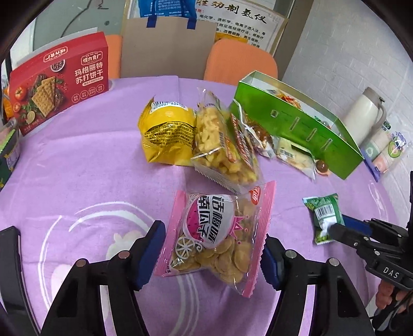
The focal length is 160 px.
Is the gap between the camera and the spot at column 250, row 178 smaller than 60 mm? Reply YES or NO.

NO

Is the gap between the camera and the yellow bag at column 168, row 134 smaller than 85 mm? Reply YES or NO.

NO

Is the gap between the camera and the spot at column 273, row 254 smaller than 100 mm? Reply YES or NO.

YES

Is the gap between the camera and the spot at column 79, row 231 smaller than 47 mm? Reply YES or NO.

NO

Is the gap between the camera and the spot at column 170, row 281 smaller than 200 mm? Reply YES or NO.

YES

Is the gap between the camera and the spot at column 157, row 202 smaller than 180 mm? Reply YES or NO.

YES

